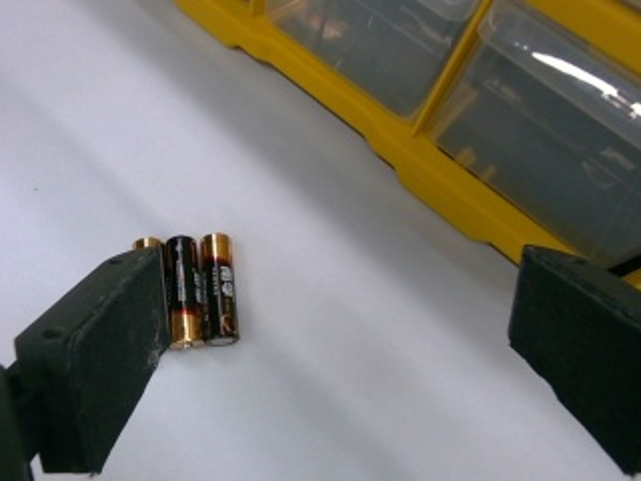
Ranking pixel x=301, y=443 and pixel x=141, y=219 by distance from the camera, which comes out farther?
Pixel x=141, y=219.
Please report the distance between the lens and the batteries located at x=199, y=291. Answer in centimetres.
About 18.6 cm.
Need depth of pixel x=299, y=349 from the camera. Answer in centimetres.
About 19.1 cm.
Which has the lower depth value, pixel x=155, y=305 or pixel x=343, y=61?
Pixel x=155, y=305.
